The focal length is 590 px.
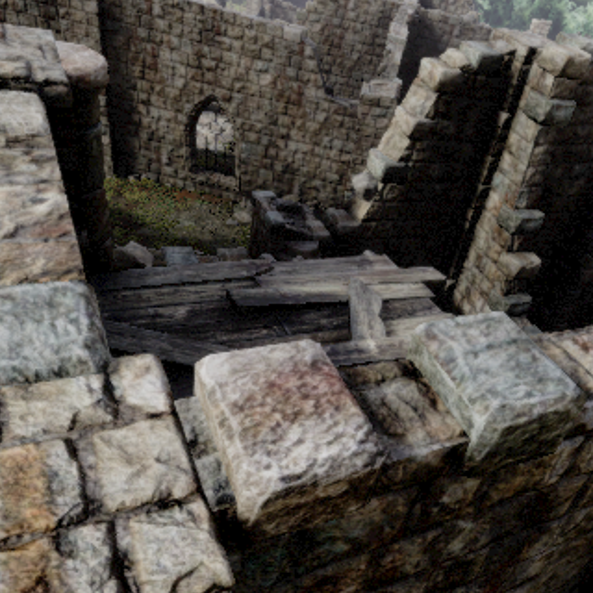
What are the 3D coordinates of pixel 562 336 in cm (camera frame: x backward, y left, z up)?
(-348, -167, -24)

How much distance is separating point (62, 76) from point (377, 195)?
867 cm

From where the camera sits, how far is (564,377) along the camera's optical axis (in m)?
2.82

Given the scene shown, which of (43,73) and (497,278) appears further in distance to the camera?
(497,278)

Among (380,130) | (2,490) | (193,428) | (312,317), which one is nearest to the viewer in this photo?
(2,490)

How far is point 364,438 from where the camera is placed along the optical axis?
7.88 ft

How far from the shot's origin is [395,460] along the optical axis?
8.31ft

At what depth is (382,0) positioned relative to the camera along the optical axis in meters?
28.5

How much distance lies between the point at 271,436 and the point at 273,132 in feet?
70.5

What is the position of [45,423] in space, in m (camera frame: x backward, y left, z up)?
(-2.53, 0.96, -0.52)

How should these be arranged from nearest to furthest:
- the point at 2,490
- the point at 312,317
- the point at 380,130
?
the point at 2,490 < the point at 312,317 < the point at 380,130

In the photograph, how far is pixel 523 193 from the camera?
13.2 m

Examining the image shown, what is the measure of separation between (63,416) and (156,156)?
22.9 m

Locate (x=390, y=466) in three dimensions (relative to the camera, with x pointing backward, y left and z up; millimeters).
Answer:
(-2539, -418, -755)

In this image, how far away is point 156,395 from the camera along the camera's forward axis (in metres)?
2.70

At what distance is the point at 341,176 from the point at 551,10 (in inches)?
1788

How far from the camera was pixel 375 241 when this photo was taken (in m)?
14.1

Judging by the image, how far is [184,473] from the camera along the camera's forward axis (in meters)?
2.36

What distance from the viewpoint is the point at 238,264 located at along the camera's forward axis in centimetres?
748

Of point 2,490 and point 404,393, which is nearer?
point 2,490

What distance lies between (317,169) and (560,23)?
45307 millimetres

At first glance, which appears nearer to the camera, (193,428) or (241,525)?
(241,525)

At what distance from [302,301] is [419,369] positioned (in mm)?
3765
